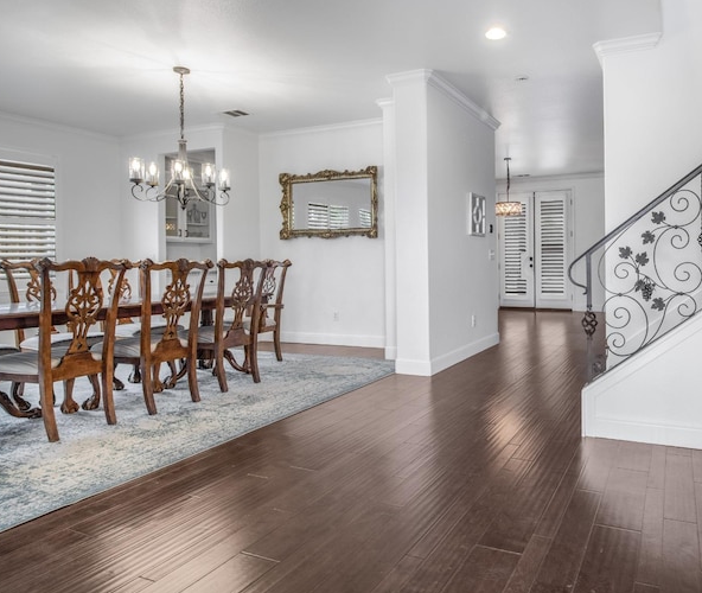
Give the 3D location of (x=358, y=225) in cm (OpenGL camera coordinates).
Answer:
(9, 80, -689)

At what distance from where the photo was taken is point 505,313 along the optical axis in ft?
37.3

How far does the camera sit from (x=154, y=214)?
7337mm

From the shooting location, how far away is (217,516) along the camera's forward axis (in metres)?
2.35

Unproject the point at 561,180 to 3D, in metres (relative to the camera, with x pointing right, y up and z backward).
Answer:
(4.01, 2.20, -11.46)

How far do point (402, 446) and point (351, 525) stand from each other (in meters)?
1.00

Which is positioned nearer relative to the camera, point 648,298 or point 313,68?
point 648,298

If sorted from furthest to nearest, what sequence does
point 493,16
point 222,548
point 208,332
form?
point 208,332
point 493,16
point 222,548

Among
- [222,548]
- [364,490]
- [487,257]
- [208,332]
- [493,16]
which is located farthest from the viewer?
[487,257]

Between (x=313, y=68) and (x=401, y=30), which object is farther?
(x=313, y=68)

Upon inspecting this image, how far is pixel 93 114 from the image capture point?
6415mm

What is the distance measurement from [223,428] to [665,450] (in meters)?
2.42

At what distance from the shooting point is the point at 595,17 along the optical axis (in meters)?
3.86

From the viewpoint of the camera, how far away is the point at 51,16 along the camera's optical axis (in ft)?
12.6

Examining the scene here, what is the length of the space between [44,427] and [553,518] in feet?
9.48

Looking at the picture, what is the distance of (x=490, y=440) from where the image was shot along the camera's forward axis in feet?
10.8

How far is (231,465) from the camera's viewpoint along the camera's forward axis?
2960mm

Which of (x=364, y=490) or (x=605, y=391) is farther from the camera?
(x=605, y=391)

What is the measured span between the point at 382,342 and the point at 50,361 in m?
4.10

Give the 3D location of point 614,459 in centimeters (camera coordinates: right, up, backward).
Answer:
(129, -80, -295)

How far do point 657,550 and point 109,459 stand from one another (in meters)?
2.45

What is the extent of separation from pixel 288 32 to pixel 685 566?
375 cm

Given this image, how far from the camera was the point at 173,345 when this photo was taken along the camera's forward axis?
4132 mm
